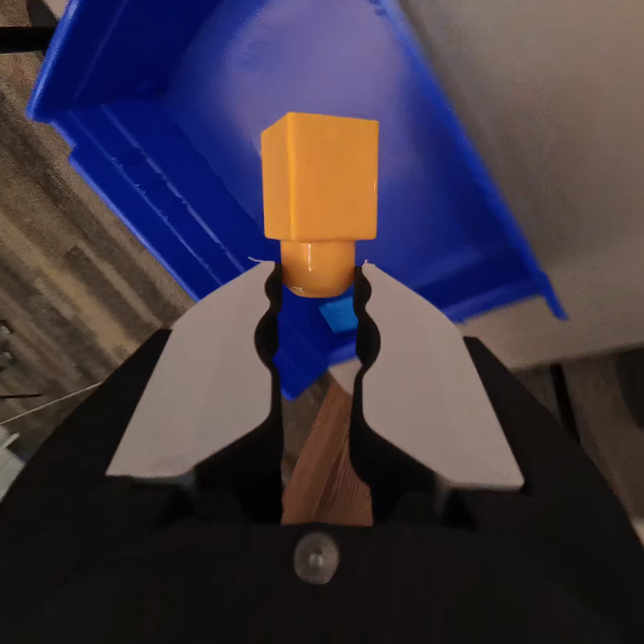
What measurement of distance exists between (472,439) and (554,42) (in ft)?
0.825

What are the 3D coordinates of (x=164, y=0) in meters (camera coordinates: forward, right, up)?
(0.214, -0.095, 0.194)

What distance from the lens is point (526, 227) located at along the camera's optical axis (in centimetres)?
27.6

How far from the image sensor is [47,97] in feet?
0.749

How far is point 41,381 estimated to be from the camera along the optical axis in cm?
268.7

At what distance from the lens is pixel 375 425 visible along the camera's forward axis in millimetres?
73

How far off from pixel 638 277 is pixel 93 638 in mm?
347

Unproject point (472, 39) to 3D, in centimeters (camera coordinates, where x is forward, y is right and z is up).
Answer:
(21.9, 9.1, 17.2)

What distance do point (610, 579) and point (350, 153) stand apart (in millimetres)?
112

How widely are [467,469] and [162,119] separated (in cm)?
34.4

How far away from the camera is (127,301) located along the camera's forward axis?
1.781 m

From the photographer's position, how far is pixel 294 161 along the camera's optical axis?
0.365 feet

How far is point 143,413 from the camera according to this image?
74 mm

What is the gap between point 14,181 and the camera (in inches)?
59.84

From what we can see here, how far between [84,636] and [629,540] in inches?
2.86

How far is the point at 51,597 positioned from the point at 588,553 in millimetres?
72

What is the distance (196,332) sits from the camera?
3.65 inches

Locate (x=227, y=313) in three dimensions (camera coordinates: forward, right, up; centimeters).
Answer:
(9.9, -2.5, 0.3)
